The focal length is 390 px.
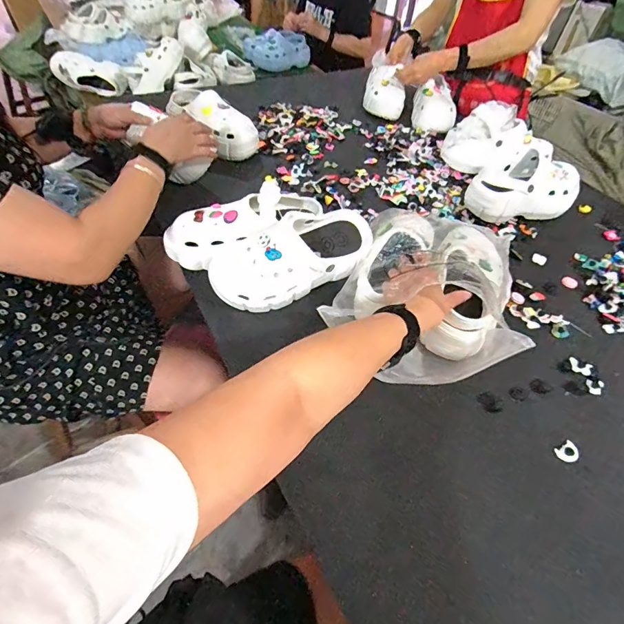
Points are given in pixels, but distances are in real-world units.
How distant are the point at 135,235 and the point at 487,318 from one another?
1.781 ft

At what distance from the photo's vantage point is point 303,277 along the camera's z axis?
0.57 m

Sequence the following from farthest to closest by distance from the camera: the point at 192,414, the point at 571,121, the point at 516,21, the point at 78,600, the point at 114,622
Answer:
the point at 571,121 > the point at 516,21 > the point at 192,414 > the point at 114,622 > the point at 78,600

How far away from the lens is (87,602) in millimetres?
160

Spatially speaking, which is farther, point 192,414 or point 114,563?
point 192,414

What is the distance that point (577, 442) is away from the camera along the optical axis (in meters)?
0.51

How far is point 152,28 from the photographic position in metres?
1.70

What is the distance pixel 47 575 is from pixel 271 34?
1.98 meters

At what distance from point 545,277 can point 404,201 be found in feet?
1.04

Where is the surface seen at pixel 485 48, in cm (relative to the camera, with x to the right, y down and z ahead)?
(44.8, -68.1, 99.6)

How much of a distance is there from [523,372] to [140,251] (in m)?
0.84

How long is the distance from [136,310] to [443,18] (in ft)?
4.00

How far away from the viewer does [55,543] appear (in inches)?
6.24

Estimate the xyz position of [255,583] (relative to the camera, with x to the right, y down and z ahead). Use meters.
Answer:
(-0.080, 0.383, 0.544)

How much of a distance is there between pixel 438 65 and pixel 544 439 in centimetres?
99.1

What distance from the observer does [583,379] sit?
56.8 cm

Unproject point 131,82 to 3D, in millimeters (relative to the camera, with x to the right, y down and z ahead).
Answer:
(-624, -793, 1334)

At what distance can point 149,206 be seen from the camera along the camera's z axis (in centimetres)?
62.0

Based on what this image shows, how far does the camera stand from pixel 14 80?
1974 mm

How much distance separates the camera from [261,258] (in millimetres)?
554

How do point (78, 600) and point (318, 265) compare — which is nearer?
point (78, 600)

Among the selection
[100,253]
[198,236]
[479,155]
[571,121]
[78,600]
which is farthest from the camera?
[571,121]

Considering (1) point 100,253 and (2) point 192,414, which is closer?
(2) point 192,414
